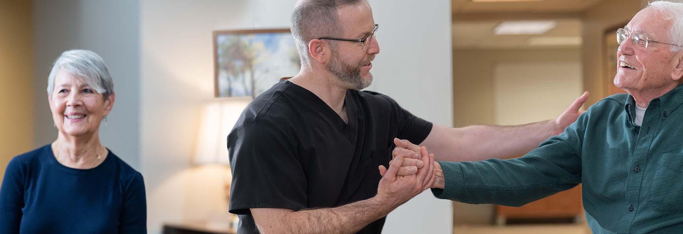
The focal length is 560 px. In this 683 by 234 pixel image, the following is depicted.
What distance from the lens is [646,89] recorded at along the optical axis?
1.58 m

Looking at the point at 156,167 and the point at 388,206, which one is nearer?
the point at 388,206

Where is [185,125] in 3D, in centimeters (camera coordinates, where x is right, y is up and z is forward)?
(-100, -6, 357)

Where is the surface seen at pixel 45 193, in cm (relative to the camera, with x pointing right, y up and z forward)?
(-103, -27, 194)

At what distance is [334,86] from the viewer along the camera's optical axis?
1.81 m

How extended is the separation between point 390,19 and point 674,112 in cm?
164

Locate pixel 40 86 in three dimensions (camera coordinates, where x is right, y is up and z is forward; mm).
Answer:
(-2039, 210, 3779)

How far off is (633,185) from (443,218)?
4.82ft

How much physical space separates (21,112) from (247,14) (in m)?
1.71

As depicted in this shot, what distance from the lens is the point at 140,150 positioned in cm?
346

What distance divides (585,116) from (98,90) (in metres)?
1.68

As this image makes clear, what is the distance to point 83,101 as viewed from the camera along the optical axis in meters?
1.99

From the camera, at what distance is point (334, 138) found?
176 cm

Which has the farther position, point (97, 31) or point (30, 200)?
point (97, 31)

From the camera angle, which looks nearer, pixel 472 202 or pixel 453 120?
pixel 472 202

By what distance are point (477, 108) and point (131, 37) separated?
11.3 feet

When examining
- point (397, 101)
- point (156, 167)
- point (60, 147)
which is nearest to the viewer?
point (60, 147)

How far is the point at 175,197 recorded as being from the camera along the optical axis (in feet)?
11.8

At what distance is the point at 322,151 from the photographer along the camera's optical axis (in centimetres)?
172

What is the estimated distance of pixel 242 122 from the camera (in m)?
1.62

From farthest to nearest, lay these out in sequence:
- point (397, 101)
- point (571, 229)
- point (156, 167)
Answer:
point (571, 229) > point (156, 167) > point (397, 101)

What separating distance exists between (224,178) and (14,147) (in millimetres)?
1450

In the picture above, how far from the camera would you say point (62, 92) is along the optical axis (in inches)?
79.0
